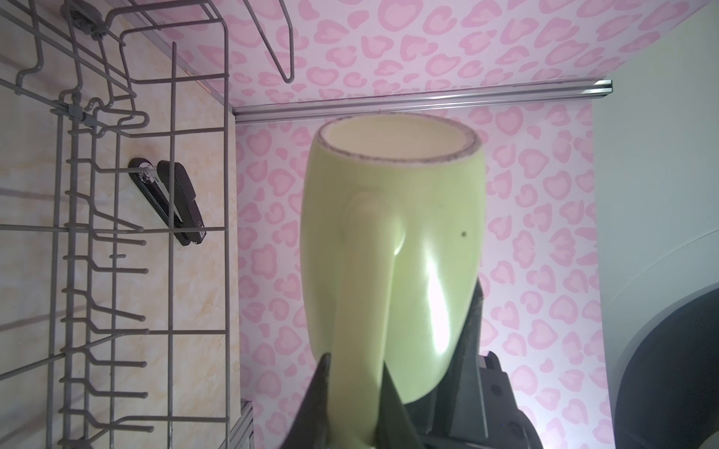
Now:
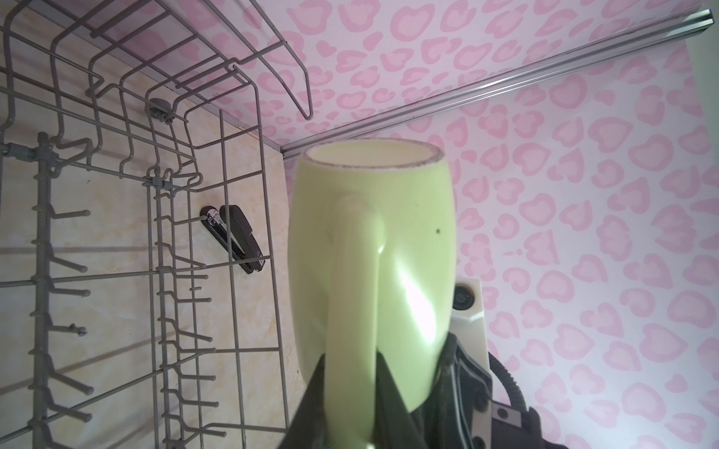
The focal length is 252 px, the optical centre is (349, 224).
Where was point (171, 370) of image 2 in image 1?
[77, 355]
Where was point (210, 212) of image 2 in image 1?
[143, 166]
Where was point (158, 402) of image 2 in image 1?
[55, 394]
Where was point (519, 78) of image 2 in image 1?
[474, 97]
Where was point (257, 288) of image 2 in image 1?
[193, 263]
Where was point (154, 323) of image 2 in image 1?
[56, 294]
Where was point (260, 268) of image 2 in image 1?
[198, 241]
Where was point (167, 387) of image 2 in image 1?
[70, 375]
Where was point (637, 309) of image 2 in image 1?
[530, 307]
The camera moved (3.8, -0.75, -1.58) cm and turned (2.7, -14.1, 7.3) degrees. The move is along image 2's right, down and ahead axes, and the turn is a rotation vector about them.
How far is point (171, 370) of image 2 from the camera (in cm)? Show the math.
Match in image 1: (77, 355)
Lens distortion: small, but non-square pixels can throw off triangulation
Estimated depth ≈ 34.4 cm
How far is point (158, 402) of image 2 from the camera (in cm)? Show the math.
Match in image 1: (55, 394)
Lens distortion: small, but non-square pixels can throw off triangulation
Estimated depth ≈ 32.0 cm
